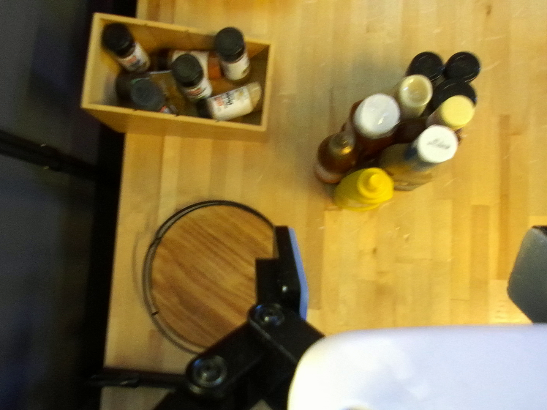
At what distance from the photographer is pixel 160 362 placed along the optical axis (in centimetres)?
64.9

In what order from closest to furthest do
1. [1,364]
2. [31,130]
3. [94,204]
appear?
[1,364] < [31,130] < [94,204]

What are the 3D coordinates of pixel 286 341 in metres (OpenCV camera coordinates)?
(0.003, 0.033, 0.097)

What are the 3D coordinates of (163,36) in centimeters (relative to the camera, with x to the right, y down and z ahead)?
(-17.6, -26.8, 62.6)

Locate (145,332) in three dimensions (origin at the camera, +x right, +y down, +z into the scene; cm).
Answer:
(-21.6, 21.6, 65.6)

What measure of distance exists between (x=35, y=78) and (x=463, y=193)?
0.756 metres

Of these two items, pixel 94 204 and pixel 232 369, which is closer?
pixel 232 369

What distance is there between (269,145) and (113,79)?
0.282 m

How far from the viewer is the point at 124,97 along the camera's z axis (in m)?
0.662

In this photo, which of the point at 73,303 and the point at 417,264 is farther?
the point at 73,303

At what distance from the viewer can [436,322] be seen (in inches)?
25.16

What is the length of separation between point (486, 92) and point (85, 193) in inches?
30.90

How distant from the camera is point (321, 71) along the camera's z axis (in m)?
0.691

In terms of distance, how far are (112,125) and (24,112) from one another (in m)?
0.169

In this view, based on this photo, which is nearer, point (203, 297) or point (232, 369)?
point (232, 369)

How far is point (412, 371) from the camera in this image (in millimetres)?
73

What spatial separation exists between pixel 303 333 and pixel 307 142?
23.57 inches

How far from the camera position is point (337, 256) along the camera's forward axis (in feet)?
2.156

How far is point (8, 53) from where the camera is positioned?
62.1 cm

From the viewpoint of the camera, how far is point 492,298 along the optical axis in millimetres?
640

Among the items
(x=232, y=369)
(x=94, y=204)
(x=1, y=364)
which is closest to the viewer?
(x=232, y=369)

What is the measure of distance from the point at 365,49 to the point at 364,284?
0.393m

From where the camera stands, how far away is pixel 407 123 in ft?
1.825
